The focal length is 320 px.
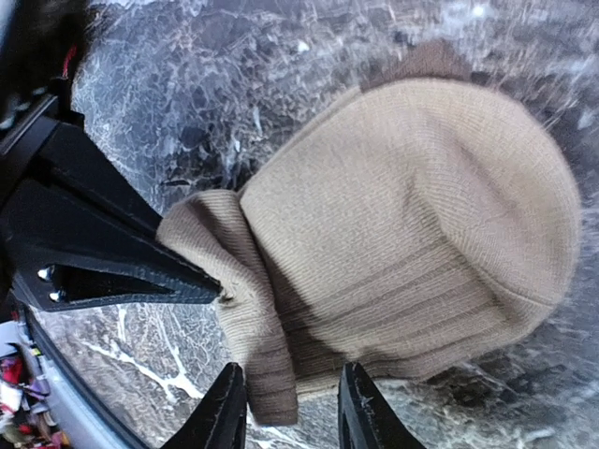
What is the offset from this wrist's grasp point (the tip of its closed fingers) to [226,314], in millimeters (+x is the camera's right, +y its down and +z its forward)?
(-23, -20, 15)

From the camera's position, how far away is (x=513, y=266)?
0.206 ft

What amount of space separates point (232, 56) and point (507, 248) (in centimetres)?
11.7

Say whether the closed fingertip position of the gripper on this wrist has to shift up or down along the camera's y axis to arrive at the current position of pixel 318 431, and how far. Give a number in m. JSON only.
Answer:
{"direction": "down", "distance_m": 0.039}

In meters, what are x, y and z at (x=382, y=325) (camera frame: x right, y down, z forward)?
(0.026, 0.029, 0.087)

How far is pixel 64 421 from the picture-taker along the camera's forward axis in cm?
42.3

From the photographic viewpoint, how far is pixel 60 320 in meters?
0.281

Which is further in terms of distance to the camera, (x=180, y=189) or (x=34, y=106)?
(x=180, y=189)

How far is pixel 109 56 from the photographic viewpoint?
0.164 meters

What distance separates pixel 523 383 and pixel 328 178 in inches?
3.68

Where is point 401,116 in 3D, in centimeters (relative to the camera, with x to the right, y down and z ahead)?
(2.8, -2.8, 7.6)

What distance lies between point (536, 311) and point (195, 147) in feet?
0.447

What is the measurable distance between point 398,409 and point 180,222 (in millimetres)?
103

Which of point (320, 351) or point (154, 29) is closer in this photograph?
point (320, 351)

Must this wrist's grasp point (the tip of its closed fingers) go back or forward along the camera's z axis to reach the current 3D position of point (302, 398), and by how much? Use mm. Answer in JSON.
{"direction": "forward", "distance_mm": 20}

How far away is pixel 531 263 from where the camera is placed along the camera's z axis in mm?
62

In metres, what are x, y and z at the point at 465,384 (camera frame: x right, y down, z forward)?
(0.058, 0.054, 0.087)

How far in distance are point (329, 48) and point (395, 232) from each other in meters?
0.064

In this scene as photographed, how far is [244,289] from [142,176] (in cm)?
9.4

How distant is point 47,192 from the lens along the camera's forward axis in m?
0.075

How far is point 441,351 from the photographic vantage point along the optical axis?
3.08 inches

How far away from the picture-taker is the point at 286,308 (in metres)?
0.104

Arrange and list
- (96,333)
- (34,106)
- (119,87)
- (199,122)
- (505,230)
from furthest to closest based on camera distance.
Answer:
(96,333), (119,87), (199,122), (34,106), (505,230)

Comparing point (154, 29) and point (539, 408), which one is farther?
point (154, 29)

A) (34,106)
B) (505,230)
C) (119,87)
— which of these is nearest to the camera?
(505,230)

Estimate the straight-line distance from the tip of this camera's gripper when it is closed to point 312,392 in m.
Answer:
0.020

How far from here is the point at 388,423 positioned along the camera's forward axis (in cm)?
6.2
